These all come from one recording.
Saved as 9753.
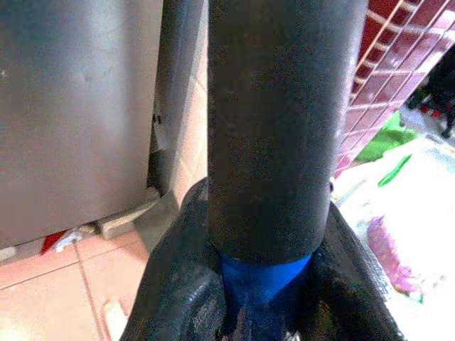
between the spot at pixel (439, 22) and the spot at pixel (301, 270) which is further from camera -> the spot at pixel (439, 22)
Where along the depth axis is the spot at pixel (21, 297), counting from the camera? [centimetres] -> 67.0 centimetres
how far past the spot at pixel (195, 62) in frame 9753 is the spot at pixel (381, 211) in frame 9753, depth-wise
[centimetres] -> 60.3 centimetres
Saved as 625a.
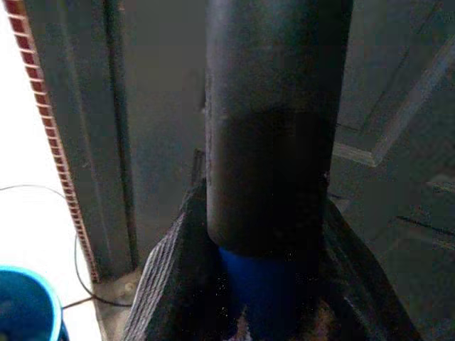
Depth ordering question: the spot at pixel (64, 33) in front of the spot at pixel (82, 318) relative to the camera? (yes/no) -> yes
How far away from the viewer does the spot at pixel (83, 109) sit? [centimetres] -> 39.6 centimetres
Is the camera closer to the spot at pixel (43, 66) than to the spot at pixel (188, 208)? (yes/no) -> no
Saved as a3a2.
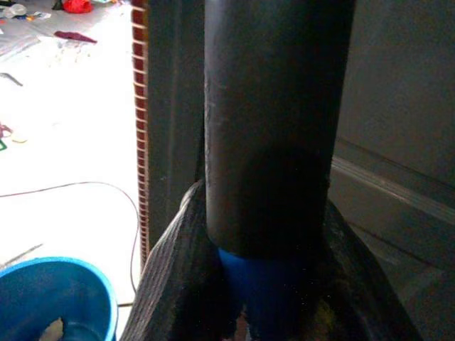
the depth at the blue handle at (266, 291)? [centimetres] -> 6.1 centimetres
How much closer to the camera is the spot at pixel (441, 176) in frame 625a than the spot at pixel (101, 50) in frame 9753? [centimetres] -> 10.7 centimetres
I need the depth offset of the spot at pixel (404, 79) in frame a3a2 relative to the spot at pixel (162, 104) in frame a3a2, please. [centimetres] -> -12.5 centimetres
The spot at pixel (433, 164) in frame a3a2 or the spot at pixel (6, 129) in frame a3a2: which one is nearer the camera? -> the spot at pixel (433, 164) in frame a3a2
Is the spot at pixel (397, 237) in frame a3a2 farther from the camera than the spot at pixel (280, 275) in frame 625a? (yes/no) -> yes
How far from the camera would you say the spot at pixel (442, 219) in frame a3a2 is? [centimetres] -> 32.3 centimetres
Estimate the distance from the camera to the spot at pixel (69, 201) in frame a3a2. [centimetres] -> 95.3 centimetres
